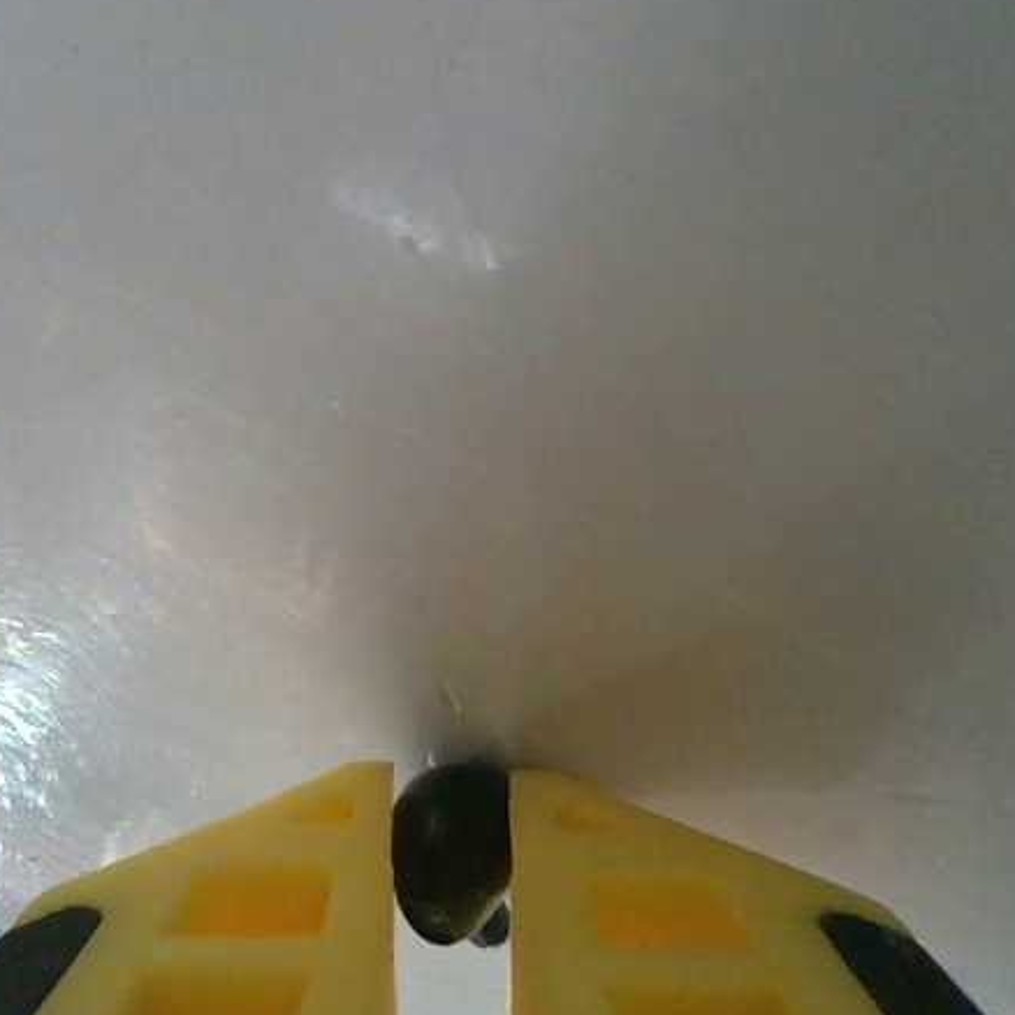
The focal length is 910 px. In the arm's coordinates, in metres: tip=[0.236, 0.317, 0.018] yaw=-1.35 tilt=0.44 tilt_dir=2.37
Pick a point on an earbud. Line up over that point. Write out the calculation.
Earbud: at (450, 849)
Spot straight below the gripper: (457, 810)
Offset right in the picture ≈ 0.002 m
Offset up in the picture ≈ 0.004 m
Picture right, in the arm's axes = (cos(yaw), sin(yaw)) = (cos(-1.35), sin(-1.35)) = (0.219, -0.976)
Picture up, in the arm's axes = (-sin(yaw), cos(yaw)) = (0.976, 0.219)
Move = offset right * picture right + offset up * picture up = 0.002 * (0.219, -0.976) + 0.004 * (0.976, 0.219) = (0.004, -0.001) m
Goal = tip + move = (0.236, 0.317) + (0.004, -0.001) = (0.240, 0.316) m
Length of the move = sqrt(0.004^2 + (-0.001)^2) = 0.004 m
Lined up before moving (within 0.02 m)? 0.004 < 0.02, so yes
